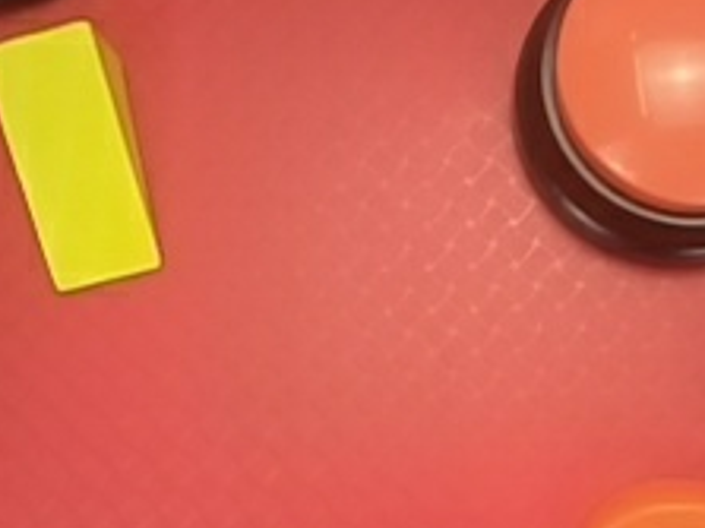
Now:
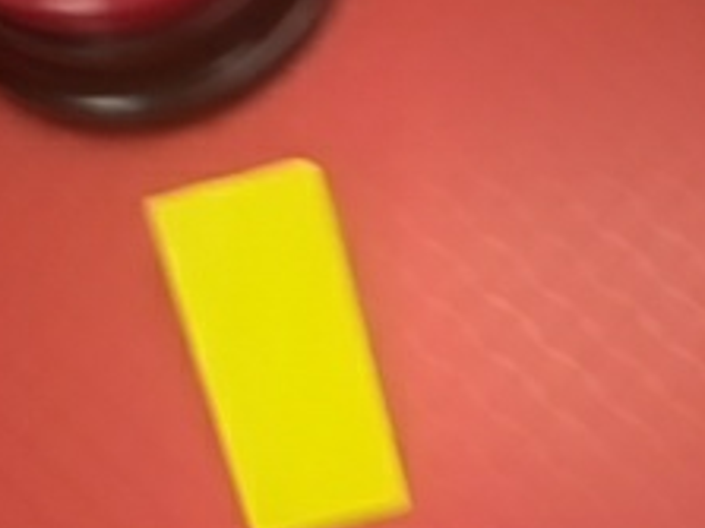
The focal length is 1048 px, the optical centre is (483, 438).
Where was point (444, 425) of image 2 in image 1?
[192, 213]
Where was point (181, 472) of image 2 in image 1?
[9, 243]
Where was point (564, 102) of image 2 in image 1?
out of view
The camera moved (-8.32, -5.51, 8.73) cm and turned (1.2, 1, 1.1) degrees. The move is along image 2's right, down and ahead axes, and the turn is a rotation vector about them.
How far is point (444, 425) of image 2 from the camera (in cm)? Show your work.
Match in image 1: (192, 213)
Lens distortion: small
Without the rotation = (192, 213) rotated by (-1.2, -1, -1.1) degrees = (169, 241)
Shift in x = 169 - 444 = -275 px
Pixels from centre = 169 - 483 = -314 px
Depth = (focal length * move right - pixels from centre * move ahead) / shift = (1048 * (-8.32) - (-314) * 8.73) / (-275) = (-8719.36 - (-2741.22)) / (-275) = -5978.14 / (-275) = 21.7 cm
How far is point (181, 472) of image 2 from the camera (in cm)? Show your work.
Match in image 1: (9, 243)
Lens distortion: too large to triangulate
Depth ≈ 21.3 cm
